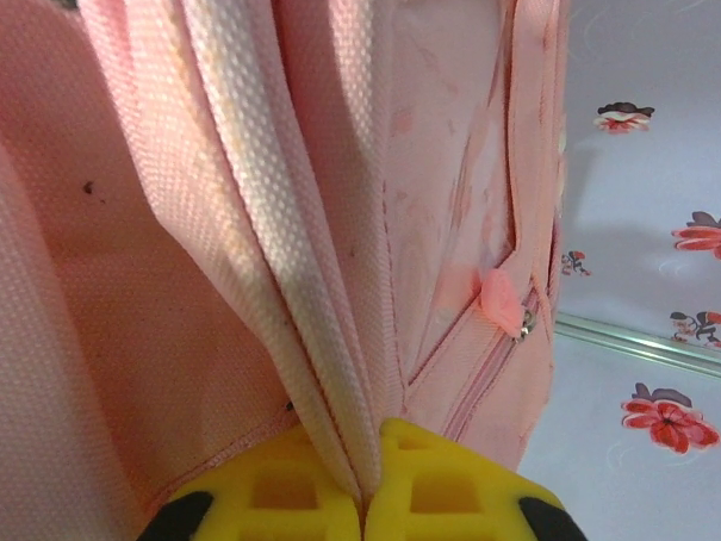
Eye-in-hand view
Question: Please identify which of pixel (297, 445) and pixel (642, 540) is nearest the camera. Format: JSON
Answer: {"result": "pixel (297, 445)"}

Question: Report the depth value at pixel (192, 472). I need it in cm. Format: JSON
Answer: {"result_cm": 8.1}

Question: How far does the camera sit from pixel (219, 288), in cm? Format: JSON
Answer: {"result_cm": 6.6}

